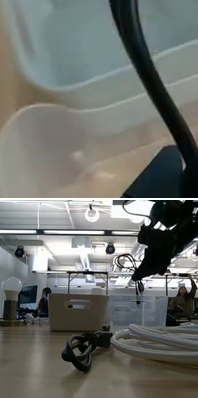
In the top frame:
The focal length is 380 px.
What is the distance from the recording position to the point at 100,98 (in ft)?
0.663

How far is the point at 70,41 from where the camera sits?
0.995 feet

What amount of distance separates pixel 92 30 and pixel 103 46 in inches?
0.76

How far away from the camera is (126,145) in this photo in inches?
9.99

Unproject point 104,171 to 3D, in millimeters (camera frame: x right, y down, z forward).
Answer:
(5, 46, 249)

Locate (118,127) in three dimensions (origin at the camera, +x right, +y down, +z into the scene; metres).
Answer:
(0.013, 0.018, 0.240)

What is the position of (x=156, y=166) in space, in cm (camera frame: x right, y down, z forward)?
(1.4, 1.6, 8.9)

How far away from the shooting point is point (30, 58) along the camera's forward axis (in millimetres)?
212

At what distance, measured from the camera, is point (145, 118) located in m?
0.243

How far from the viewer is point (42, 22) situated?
313mm

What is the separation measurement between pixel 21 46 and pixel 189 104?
111 millimetres

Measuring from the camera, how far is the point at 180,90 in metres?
0.223

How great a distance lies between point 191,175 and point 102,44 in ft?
0.710

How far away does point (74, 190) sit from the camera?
9.76 inches

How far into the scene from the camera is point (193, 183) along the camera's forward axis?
0.088 m
